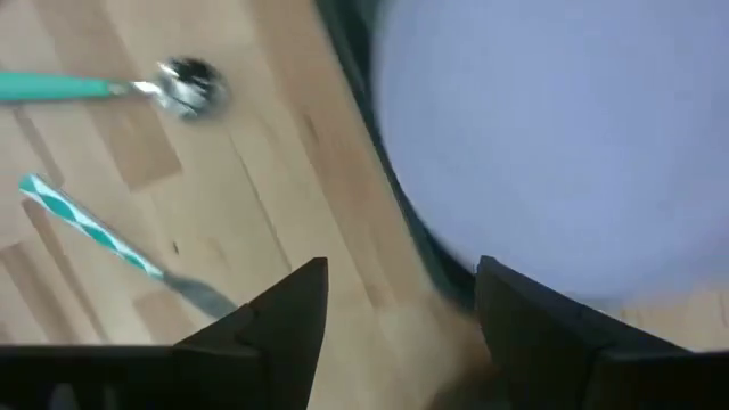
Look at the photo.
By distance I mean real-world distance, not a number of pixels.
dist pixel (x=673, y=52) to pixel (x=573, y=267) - 0.135 m
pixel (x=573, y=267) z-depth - 0.230 m
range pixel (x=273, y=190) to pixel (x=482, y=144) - 0.139 m
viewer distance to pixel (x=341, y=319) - 0.269 m
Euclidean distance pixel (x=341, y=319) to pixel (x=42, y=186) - 0.232 m
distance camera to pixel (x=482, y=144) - 0.226 m
